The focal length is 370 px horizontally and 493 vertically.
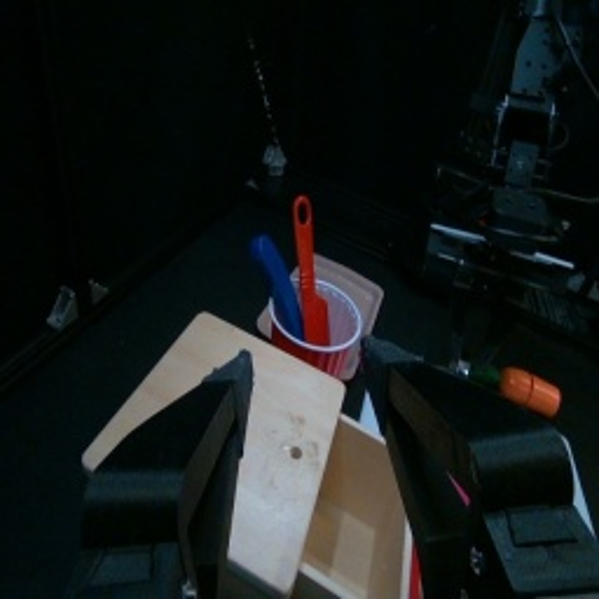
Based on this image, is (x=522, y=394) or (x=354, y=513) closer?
(x=354, y=513)

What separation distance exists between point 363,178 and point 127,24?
592 millimetres

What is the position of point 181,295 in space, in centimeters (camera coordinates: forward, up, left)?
(60.8, 0.5, 19.7)

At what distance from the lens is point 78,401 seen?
44.4 cm

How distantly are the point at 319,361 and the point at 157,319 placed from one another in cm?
28.1

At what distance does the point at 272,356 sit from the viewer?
1.170ft

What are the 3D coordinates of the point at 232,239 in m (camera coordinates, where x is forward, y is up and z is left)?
(0.755, 0.093, 0.138)

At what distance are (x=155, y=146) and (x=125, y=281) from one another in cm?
17.3

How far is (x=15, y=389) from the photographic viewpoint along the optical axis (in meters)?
0.44

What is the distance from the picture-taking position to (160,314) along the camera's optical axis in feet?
1.87

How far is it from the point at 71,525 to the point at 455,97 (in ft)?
2.84

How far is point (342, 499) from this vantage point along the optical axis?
15.61 inches

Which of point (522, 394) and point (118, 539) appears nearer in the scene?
point (118, 539)

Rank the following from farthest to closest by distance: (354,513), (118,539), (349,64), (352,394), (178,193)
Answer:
(349,64) → (178,193) → (352,394) → (354,513) → (118,539)

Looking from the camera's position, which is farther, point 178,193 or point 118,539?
point 178,193

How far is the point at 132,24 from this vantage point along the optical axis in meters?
0.49

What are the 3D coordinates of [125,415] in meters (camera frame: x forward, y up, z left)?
(0.287, -0.068, 0.138)

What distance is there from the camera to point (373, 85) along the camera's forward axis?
844 millimetres

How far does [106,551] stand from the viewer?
0.06 meters

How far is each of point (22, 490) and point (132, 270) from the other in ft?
0.99

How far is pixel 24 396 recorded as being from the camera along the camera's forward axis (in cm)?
43.7

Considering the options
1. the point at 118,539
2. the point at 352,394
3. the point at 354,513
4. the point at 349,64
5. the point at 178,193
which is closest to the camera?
the point at 118,539

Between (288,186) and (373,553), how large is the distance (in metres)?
0.69
